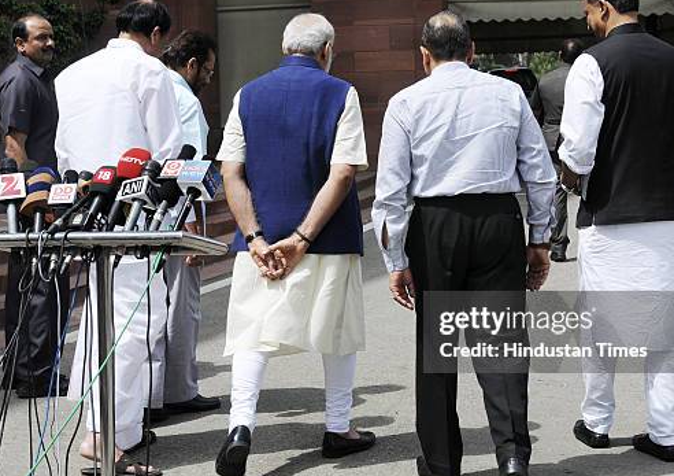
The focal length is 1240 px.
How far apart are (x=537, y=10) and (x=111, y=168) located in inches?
656

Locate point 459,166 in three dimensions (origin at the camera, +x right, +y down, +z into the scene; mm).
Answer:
(480, -279, 4862)

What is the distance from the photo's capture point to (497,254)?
16.0 feet

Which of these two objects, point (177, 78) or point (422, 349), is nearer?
point (422, 349)

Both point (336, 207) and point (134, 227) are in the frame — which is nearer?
point (134, 227)

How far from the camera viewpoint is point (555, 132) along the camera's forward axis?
37.2ft

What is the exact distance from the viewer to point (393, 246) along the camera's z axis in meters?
4.96

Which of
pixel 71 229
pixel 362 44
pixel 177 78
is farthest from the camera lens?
pixel 362 44

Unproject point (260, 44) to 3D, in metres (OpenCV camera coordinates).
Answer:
(-1.27, -3.22, 20.72)

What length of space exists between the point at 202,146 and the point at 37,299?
135 cm

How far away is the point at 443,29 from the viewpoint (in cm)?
494

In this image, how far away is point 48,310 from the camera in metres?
6.76

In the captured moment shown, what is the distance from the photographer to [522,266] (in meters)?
4.93

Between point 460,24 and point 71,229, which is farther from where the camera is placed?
point 460,24

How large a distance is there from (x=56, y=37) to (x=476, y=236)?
14205 mm

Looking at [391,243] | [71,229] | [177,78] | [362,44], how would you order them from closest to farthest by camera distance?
[71,229] → [391,243] → [177,78] → [362,44]

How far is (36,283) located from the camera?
375cm

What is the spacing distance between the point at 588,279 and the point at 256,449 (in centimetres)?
166

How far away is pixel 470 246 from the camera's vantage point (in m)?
4.86

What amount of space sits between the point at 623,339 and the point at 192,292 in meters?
2.27

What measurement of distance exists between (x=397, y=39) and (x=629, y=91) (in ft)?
47.5

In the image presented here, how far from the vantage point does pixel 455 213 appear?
487 centimetres

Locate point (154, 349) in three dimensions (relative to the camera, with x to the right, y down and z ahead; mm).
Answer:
(-839, 509, 5712)
